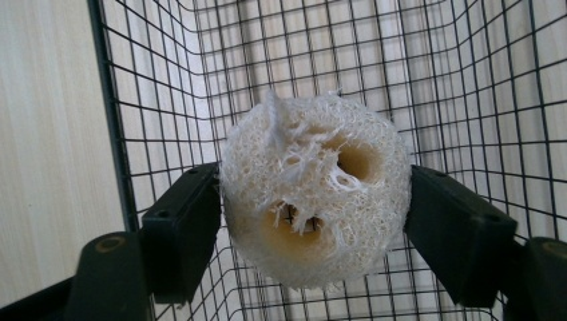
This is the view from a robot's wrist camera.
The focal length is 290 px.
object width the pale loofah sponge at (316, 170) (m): 0.050
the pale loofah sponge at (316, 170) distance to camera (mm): 73
